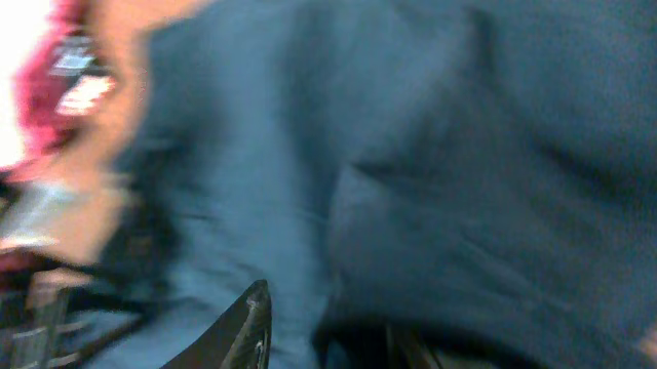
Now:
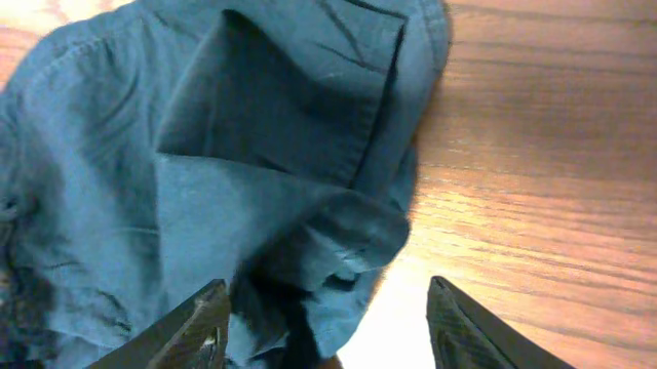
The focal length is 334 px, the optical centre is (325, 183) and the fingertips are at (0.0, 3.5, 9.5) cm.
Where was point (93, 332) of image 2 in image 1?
[219, 300]
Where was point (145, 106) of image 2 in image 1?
[352, 92]
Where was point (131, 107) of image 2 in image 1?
[338, 82]
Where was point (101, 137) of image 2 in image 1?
[297, 100]
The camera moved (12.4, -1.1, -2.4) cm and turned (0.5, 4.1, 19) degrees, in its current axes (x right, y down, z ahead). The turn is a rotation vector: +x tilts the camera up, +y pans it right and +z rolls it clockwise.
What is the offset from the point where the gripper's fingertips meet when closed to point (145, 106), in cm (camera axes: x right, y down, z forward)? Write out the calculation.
In image 1: (352, 92)
Lens distortion: small
Corrected for the turn = (352, 92) rotated by (-0.5, -4.1, -19) degrees = (298, 95)
Parallax in x = 298 - 145 = 153 px
Pixels from centre = 298 - 325 = -27 px
Depth = (focal length * move right - pixels from centre * move ahead) / parallax = (334 * 12.4 - (-27) * (-2.4)) / 153 = (4141.6 - 64.8) / 153 = 4076.8 / 153 = 26.6 cm
Right of the camera = (x - centre x) * depth / focal length = (145 - 325) * 26.6 / 334 = -14.3 cm
Down from the camera = (y - centre y) * depth / focal length = (106 - 183) * 26.6 / 334 = -6.1 cm
Offset = (right, down, depth) - fingertips = (-14.3, -6.1, 26.6) - (0.0, 3.5, 9.5) = (-14.3, -9.6, 17.1) cm
Would closing now pinch that exact spot? no
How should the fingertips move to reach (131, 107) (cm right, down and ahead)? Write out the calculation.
In image 1: (338, 82)
Lens distortion: small
Corrected for the turn = (338, 82) rotated by (-0.5, -4.1, -19) degrees = (281, 90)
Parallax in x = 281 - 131 = 150 px
Pixels from centre = 281 - 325 = -44 px
Depth = (focal length * move right - pixels from centre * move ahead) / parallax = (334 * 12.4 - (-44) * (-2.4)) / 150 = (4141.6 - 105.6) / 150 = 4036 / 150 = 26.9 cm
Right of the camera = (x - centre x) * depth / focal length = (131 - 325) * 26.9 / 334 = -15.6 cm
Down from the camera = (y - centre y) * depth / focal length = (107 - 183) * 26.9 / 334 = -6.1 cm
Offset = (right, down, depth) - fingertips = (-15.6, -6.1, 26.9) - (0.0, 3.5, 9.5) = (-15.6, -9.6, 17.4) cm
Would closing now pinch that exact spot? no
